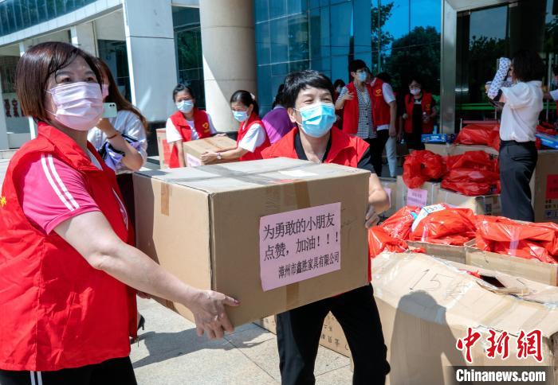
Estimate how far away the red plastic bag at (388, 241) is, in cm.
321.5
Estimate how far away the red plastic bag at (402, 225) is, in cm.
379.9
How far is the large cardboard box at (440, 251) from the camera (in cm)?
319.2
